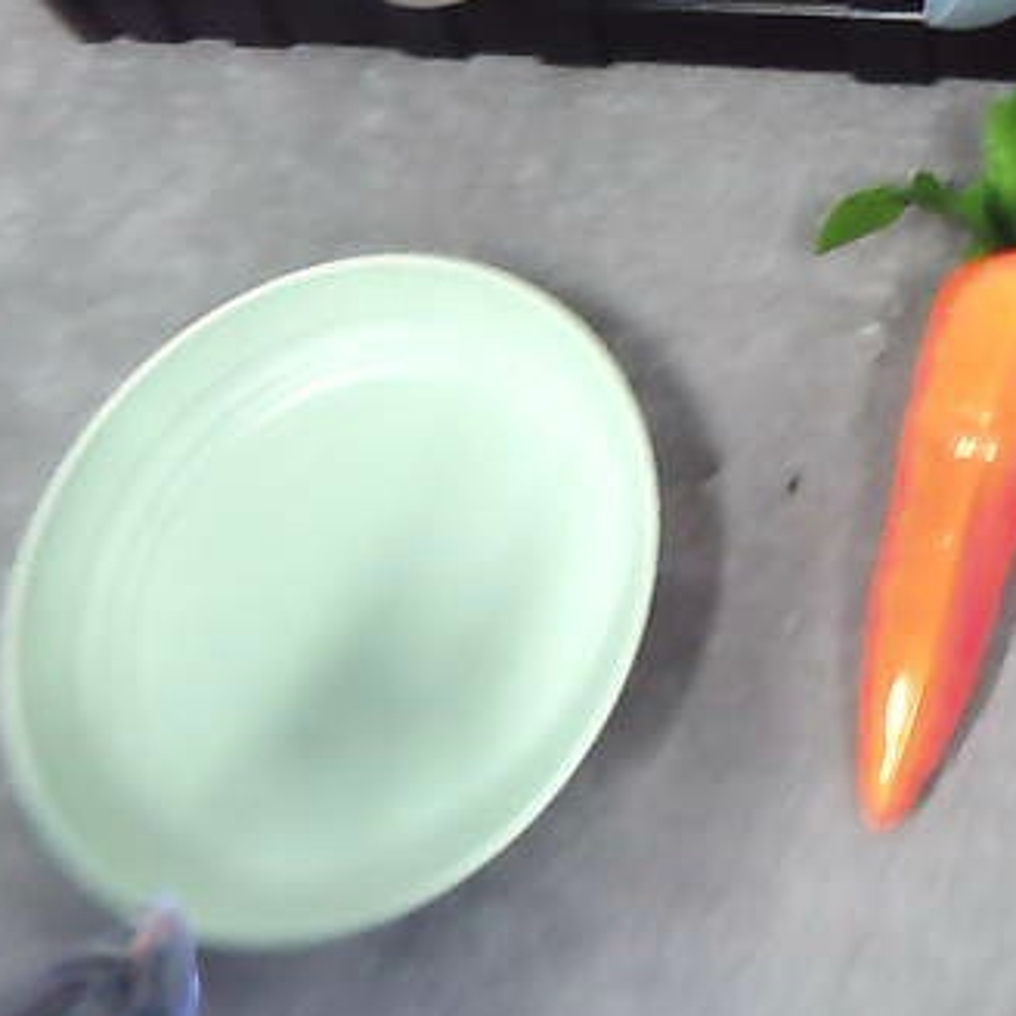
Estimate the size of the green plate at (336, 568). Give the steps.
Physical size: about 19.2 cm
Opposite edges: (177, 902), (493, 270)
Apparent size = sqrt((493 - 177)^2 + (902 - 270)^2) = 707 px
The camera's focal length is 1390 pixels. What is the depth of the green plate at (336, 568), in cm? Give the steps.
Distance from the camera = focal length * physical size / apparent size = 1390 * 19.2 / 707 = 37.7 cm
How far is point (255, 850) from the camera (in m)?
0.382
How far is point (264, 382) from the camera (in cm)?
43.1
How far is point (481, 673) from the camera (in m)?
0.378
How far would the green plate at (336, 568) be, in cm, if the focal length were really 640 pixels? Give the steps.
Distance from the camera = focal length * physical size / apparent size = 640 * 19.2 / 707 = 17.4 cm
